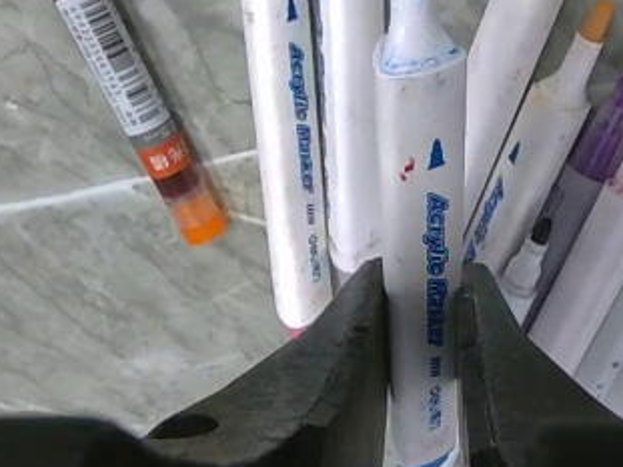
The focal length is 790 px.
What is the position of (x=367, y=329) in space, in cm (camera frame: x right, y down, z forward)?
(0.8, 1.3, 10.8)

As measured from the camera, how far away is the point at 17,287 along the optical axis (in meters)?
0.212

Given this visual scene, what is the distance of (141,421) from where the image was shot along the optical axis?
23.0 centimetres

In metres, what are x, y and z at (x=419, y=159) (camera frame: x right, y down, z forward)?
(0.015, -0.010, 0.109)

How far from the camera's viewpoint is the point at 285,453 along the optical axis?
0.064 metres

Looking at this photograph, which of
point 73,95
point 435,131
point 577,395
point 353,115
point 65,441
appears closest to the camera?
point 65,441

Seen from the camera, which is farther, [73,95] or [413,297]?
[73,95]

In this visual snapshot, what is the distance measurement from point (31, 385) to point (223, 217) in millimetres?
86

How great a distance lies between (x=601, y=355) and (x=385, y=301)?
0.073m

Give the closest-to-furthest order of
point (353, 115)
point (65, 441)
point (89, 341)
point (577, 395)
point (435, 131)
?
point (65, 441) < point (577, 395) < point (435, 131) < point (353, 115) < point (89, 341)

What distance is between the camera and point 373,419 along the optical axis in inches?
4.29

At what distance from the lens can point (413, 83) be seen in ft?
0.337

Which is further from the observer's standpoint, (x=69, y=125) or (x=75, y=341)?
(x=75, y=341)

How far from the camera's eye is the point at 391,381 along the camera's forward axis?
0.136 metres

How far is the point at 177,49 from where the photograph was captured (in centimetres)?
16.6

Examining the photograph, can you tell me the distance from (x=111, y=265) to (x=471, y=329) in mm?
118

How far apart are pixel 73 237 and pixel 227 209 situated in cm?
4.0

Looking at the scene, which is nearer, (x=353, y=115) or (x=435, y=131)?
(x=435, y=131)

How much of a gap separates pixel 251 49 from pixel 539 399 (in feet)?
0.319

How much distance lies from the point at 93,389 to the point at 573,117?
0.490 feet

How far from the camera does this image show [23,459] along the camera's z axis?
0.037 metres

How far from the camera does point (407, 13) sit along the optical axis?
9.8 centimetres

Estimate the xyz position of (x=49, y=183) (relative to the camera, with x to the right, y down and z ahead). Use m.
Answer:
(-0.059, -0.012, 0.192)
